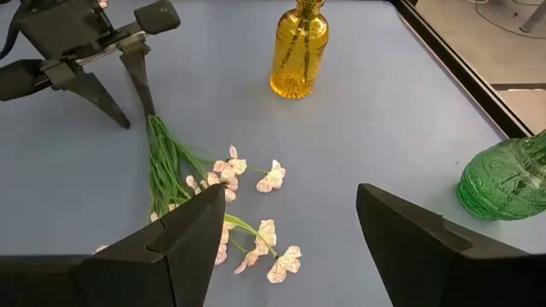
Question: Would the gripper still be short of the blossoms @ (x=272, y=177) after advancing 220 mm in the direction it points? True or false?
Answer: false

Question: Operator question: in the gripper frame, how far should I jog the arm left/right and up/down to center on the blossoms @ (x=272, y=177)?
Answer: 9 mm left and 73 mm down

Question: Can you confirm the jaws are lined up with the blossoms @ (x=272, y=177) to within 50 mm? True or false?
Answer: false

